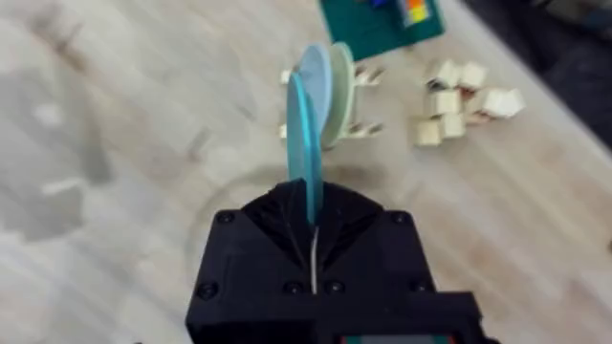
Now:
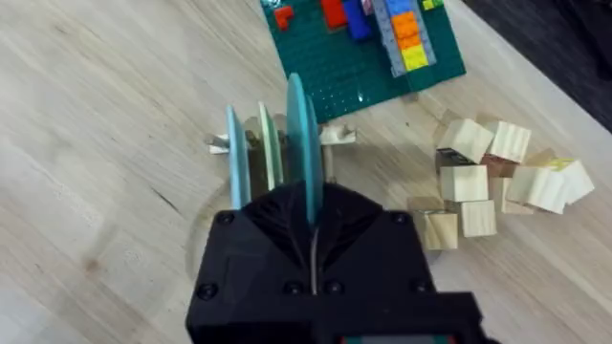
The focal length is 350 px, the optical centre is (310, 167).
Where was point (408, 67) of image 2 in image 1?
[414, 20]
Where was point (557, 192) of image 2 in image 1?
[500, 103]
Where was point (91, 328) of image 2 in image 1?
[193, 198]
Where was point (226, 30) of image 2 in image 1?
out of view
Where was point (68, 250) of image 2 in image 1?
[177, 143]
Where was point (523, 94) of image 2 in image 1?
[480, 49]
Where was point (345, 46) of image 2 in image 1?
[368, 10]
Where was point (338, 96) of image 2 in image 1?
[362, 44]
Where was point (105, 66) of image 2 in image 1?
[204, 15]
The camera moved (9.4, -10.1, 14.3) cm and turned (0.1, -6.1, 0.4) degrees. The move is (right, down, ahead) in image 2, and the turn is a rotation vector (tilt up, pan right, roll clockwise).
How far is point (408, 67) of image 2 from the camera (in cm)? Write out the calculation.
Same point in image 1: (414, 20)
Lens distortion: small
With the camera's turn undone = (414, 20) rotated by (-0.1, 6.1, -0.4) degrees = (455, 14)
Shift in y = 14 − 67 = -53 px
Pixels from centre = 14 − 167 = -153 px
Depth = (focal length × move down − pixels from centre × move ahead) ÷ shift = (350 × (-10.1) − (-153) × 14.3) ÷ (-53) = (-3535 − (-2187.9)) ÷ (-53) = -1347.1 ÷ (-53) = 25.4 cm
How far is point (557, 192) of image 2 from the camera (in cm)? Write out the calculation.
Same point in image 1: (500, 103)
Lens distortion: small
With the camera's turn undone = (500, 103) rotated by (-0.1, 6.1, -0.4) degrees = (551, 98)
Shift in y = 98 − 192 = -94 px
Pixels from centre = 98 − 167 = -69 px
Depth = (focal length × move down − pixels from centre × move ahead) ÷ shift = (350 × (-10.1) − (-69) × 14.3) ÷ (-94) = (-3535 − (-986.7)) ÷ (-94) = -2548.3 ÷ (-94) = 27.1 cm
